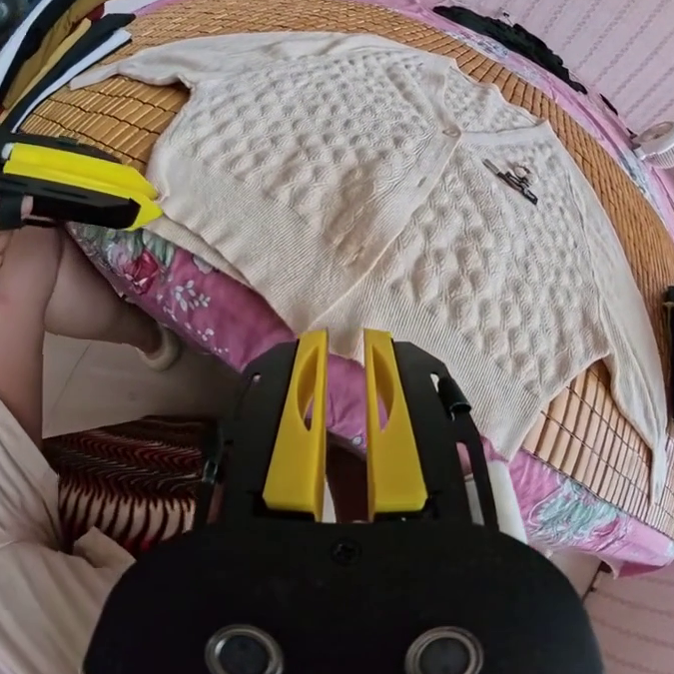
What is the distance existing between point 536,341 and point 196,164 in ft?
1.125

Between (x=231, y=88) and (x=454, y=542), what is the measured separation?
396 millimetres

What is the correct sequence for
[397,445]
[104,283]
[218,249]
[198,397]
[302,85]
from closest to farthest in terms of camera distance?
[397,445] → [218,249] → [302,85] → [104,283] → [198,397]

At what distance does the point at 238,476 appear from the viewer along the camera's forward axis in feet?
0.207

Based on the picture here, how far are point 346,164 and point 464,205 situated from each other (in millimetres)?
118

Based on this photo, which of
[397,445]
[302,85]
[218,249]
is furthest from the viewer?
[302,85]

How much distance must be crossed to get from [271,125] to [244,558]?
0.309 meters

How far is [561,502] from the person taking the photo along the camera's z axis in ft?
0.670

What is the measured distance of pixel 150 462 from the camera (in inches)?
9.35

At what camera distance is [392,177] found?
22.0 centimetres

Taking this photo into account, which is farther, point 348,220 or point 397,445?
point 348,220

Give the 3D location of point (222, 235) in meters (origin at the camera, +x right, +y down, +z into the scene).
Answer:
(-0.086, -0.075, 0.191)

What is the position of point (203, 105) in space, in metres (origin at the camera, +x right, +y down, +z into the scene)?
(-0.144, -0.242, 0.215)

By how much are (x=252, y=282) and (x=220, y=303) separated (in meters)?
0.036

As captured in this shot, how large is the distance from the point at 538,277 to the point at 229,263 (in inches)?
11.19

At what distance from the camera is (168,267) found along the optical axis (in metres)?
0.204

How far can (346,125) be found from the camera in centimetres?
23.5

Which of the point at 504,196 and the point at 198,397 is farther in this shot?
the point at 198,397

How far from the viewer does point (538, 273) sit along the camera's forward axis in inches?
9.22

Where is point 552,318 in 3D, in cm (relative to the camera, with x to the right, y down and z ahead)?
(21.1, -1.8, 22.5)

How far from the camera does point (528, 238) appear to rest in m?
0.244

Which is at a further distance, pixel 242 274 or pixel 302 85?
pixel 302 85

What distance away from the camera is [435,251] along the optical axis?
213mm
